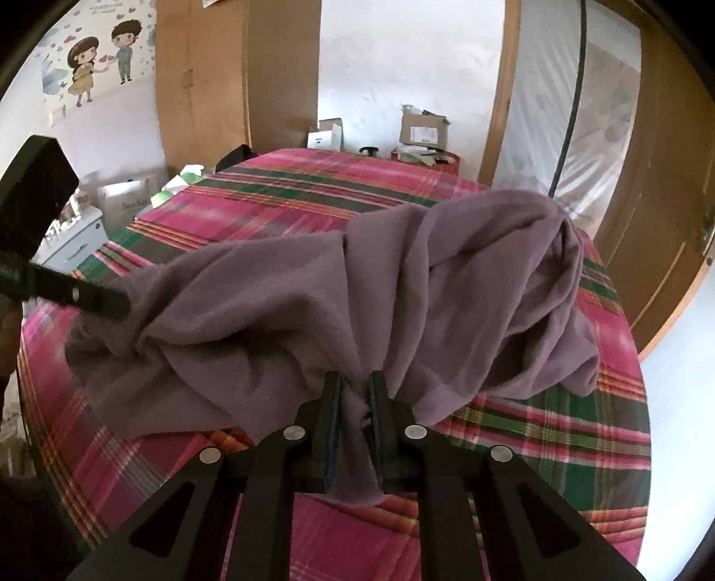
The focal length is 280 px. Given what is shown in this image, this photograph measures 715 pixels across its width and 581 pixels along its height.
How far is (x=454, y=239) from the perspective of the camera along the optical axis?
0.184 m

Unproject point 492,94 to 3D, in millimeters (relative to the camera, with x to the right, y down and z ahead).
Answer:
(634, -1000, 885)

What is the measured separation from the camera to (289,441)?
0.074 meters

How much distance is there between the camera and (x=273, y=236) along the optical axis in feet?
1.012

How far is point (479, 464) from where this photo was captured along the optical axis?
0.210ft

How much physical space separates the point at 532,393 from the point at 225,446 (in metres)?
0.216

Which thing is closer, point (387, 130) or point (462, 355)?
point (462, 355)

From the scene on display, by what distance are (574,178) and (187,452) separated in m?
1.907

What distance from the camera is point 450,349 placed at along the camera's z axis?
0.166m

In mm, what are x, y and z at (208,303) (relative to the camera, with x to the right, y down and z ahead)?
(-88, -2, 147)

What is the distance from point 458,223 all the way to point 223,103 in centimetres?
131.0

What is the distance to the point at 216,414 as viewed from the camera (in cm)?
14.6

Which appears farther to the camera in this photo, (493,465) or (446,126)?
(446,126)

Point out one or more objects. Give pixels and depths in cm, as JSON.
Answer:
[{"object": "plaid bed", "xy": [559, 429], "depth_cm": 15.1}, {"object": "fleece", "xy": [313, 304], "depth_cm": 13.3}]

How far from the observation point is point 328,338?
13.0cm

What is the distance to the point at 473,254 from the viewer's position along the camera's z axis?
187 millimetres

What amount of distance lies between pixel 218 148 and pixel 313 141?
0.527m

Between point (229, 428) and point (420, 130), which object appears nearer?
point (229, 428)
